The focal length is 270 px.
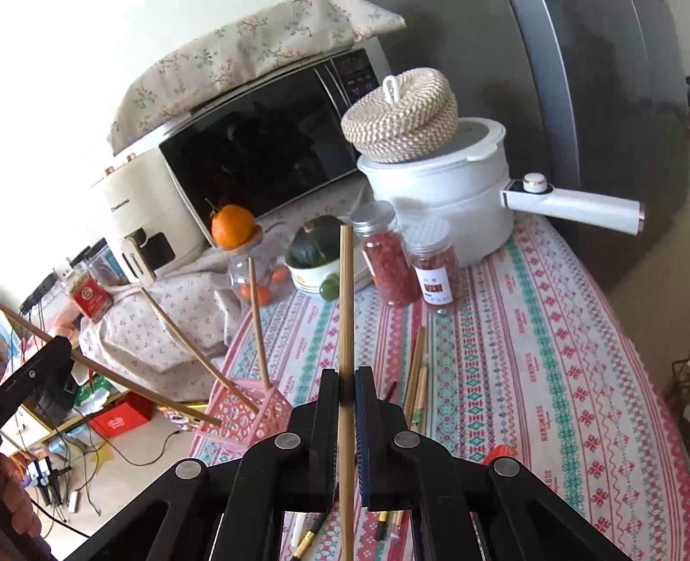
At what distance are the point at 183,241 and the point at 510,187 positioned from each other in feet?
2.250

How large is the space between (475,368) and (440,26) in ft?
2.245

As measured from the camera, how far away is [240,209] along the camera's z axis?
53.1 centimetres

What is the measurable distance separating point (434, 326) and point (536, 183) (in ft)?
0.815

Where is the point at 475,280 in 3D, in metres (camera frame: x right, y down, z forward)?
(0.195, -0.014, 0.451)

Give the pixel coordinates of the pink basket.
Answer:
(252, 418)

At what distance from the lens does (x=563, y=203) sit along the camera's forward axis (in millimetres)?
341

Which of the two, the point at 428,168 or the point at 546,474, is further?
the point at 428,168

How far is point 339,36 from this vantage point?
46.4 cm

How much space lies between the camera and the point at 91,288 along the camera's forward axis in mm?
639

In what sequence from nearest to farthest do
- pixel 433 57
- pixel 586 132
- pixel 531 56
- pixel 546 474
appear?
pixel 546 474, pixel 531 56, pixel 586 132, pixel 433 57

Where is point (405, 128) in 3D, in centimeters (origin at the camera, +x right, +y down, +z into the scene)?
(7.3, -19.8, 35.1)

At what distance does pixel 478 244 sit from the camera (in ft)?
1.455

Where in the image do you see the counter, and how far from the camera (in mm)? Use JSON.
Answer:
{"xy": [539, 367], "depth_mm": 302}

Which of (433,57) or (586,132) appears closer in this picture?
(586,132)

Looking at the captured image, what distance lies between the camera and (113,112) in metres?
0.669

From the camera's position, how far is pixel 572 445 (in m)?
0.218

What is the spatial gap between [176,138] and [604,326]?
0.753 m

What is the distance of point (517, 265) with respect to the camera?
43.5 centimetres
